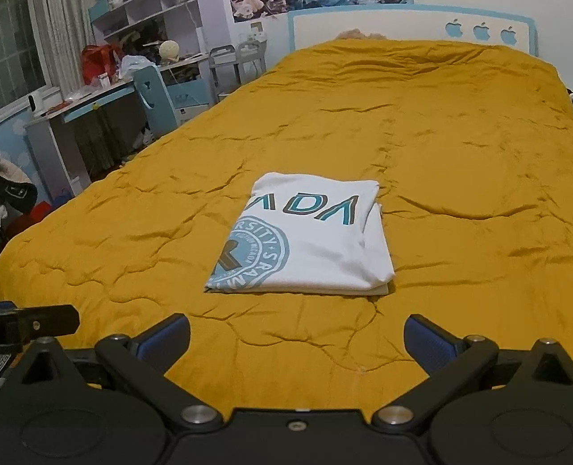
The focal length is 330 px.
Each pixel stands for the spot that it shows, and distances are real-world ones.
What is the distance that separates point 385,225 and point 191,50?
213.9cm

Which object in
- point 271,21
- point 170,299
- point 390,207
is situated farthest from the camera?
point 271,21

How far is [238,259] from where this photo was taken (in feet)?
1.567

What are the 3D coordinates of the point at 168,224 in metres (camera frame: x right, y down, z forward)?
(-0.226, -0.016, 0.611)

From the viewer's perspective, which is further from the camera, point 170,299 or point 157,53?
point 157,53

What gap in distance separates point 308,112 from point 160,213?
69.7 cm

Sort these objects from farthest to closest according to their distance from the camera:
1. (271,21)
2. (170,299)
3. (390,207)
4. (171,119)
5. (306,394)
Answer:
(271,21) → (171,119) → (390,207) → (170,299) → (306,394)

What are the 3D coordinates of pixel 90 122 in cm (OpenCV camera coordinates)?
(-158.6, -90.1, 226.4)

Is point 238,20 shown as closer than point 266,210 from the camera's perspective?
No

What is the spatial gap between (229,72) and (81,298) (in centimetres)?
190.7

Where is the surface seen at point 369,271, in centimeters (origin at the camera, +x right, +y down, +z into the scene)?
(10.6, 4.9, 41.6)

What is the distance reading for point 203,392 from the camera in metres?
0.311

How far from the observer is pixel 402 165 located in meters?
0.701

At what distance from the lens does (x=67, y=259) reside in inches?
20.21

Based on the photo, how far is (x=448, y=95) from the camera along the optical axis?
1179mm

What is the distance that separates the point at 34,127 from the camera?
1.666 m

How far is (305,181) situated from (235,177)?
182 mm

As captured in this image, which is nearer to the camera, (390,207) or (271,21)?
(390,207)

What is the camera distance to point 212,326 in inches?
15.51

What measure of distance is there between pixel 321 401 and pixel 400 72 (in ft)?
5.159

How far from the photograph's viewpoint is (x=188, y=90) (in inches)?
78.92

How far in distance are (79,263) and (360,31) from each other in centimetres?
194.3

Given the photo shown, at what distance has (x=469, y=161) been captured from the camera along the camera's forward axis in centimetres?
68.0
